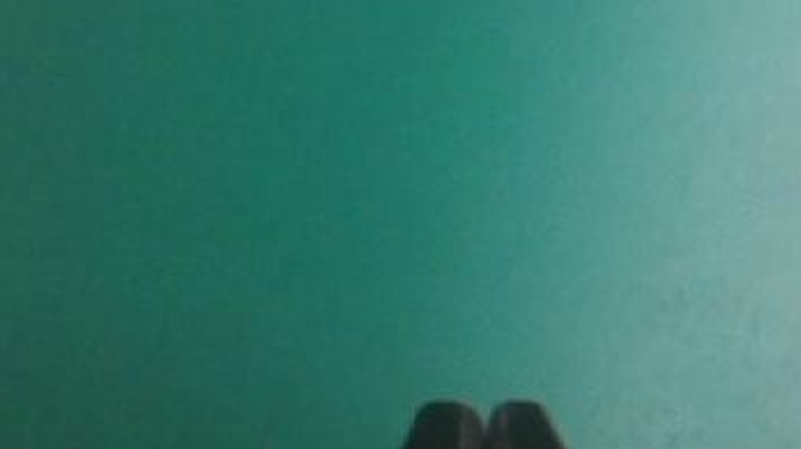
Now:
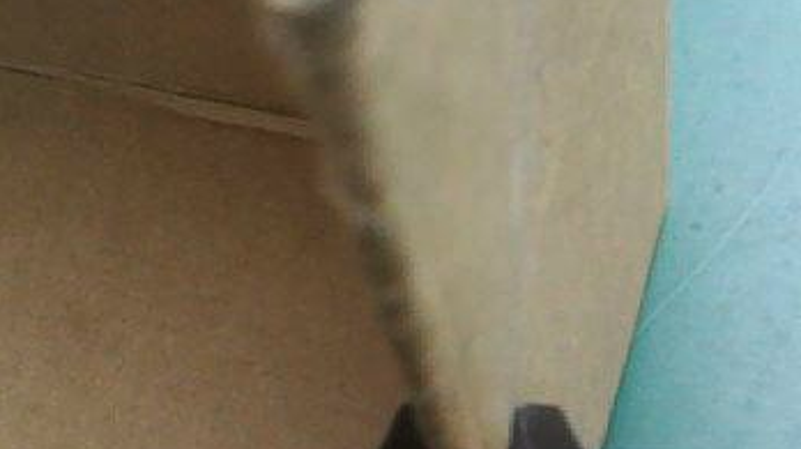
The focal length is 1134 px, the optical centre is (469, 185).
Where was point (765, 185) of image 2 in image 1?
out of view
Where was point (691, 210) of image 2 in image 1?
out of view
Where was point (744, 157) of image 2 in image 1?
out of view
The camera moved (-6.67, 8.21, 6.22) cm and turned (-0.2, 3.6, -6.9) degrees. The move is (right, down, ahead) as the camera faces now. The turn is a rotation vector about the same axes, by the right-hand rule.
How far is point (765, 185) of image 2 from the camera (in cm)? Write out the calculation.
Same point in image 1: out of view, so can't triangulate
Estimated depth ~ 23.7 cm
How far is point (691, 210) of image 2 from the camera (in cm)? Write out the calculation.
Same point in image 1: out of view, so can't triangulate
Estimated depth ~ 23.8 cm
